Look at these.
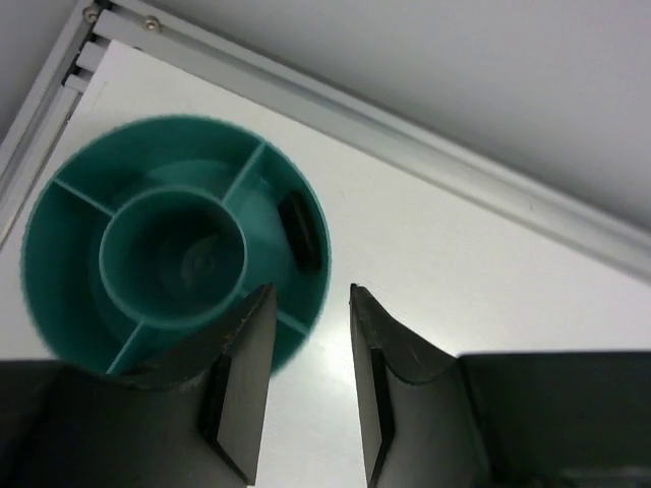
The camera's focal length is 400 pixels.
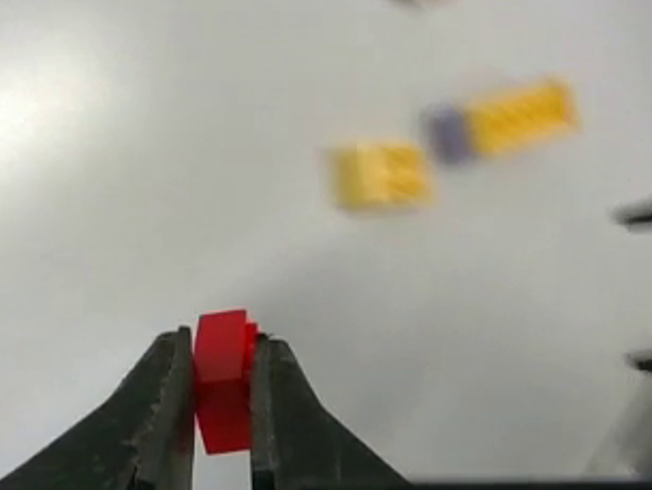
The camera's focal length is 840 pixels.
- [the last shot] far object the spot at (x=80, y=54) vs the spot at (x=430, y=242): spot at (x=430, y=242)
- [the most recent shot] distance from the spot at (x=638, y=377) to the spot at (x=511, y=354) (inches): 6.0
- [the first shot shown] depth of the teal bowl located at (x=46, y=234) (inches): 7.8
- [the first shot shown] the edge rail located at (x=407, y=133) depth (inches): 13.5
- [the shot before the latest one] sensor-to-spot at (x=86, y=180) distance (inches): 8.3
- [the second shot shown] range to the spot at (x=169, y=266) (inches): 14.6
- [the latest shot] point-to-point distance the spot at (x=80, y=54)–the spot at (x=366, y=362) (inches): 8.4
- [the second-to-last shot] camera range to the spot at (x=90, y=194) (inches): 8.6
